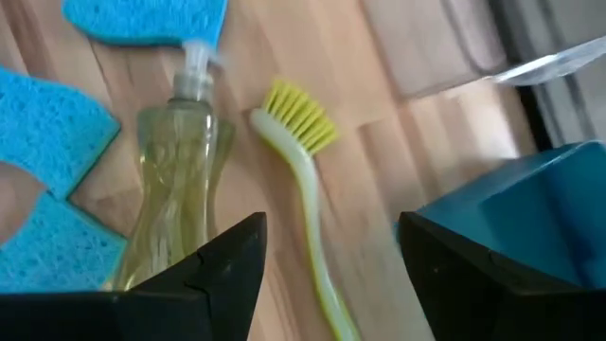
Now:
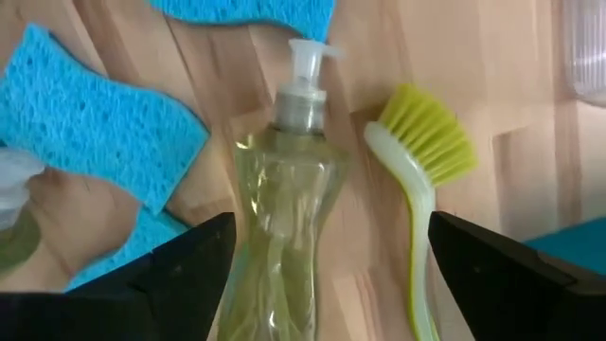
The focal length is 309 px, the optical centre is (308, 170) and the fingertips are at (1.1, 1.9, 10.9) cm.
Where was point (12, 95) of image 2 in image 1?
out of view
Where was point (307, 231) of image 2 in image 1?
[199, 177]
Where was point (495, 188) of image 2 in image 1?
[368, 169]
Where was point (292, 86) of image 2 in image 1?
[184, 70]
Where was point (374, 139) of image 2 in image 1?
[256, 119]
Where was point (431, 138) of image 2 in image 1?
[297, 112]
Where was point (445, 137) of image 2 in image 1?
[307, 110]
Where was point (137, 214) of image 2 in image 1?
[37, 197]
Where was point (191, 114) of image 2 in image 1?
[105, 109]
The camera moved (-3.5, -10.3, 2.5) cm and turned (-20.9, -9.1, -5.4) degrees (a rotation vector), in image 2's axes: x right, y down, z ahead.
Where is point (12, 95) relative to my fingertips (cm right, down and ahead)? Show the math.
In image 1: out of view, so can't triangulate
Depth by eye: about 16.3 cm
Right of the camera: about -15.8 cm
Down from the camera: about -4.0 cm
Offset = (right, down, depth) - fingertips = (-15.8, -4.0, 16.3) - (1.1, 1.9, 10.9) = (-16.9, -5.9, 5.4) cm
Would the fingertips close on that exact spot? no
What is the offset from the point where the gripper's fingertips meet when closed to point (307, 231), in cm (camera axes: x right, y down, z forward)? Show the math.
In image 1: (199, 177)
Lens distortion: small
Without the rotation = (199, 177) rotated by (20.9, 9.1, 5.4) degrees = (252, 54)
Shift in y = 54 - 231 = -177 px
Pixels from centre = 54 - 170 = -116 px
Depth = (focal length * move down - pixels from centre * move ahead) / shift = (309 * (-10.3) - (-116) * 2.5) / (-177) = (-3182.7 - (-290)) / (-177) = -2892.7 / (-177) = 16.3 cm
Right of the camera = (x - centre x) * depth / focal length = (307 - 308) * 16.3 / 309 = -0.1 cm
Down from the camera = (y - centre y) * depth / focal length = (231 - 170) * 16.3 / 309 = 3.2 cm
Offset = (right, down, depth) - fingertips = (-0.1, 3.2, 16.3) - (1.1, 1.9, 10.9) = (-1.2, 1.3, 5.4) cm
Would the fingertips close on that exact spot? no
